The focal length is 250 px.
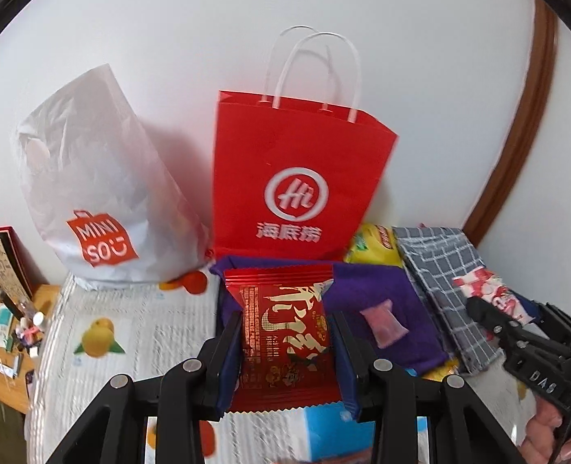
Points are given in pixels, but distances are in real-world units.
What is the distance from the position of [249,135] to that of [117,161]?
15.0 cm

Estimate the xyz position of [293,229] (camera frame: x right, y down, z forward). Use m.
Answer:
(0.012, -0.003, 0.377)

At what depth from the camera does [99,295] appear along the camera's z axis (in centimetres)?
31.2

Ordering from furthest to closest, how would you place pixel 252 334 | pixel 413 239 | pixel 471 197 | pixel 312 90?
pixel 471 197 > pixel 413 239 > pixel 312 90 > pixel 252 334

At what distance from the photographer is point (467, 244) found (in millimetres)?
484

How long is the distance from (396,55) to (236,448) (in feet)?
1.965

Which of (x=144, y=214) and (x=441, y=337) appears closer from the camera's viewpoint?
(x=144, y=214)

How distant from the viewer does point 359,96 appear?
362 mm

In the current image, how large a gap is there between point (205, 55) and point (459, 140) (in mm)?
521

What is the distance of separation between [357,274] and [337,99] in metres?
0.303

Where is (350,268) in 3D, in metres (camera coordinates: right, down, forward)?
(0.113, 0.063, 0.425)

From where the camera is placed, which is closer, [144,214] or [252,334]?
[252,334]

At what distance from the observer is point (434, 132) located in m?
0.417

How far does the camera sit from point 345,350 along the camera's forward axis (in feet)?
0.266

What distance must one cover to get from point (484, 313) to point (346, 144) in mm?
243

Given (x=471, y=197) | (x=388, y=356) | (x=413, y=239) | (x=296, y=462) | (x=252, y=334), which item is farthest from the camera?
(x=471, y=197)

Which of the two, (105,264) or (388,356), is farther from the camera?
(388,356)

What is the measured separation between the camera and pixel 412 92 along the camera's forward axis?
360 millimetres

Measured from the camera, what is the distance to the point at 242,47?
11.20 inches

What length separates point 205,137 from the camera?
366 millimetres

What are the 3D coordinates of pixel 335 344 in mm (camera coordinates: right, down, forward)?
(20, 45, 92)

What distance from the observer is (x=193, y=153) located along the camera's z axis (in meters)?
0.379

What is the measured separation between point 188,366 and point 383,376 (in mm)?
63
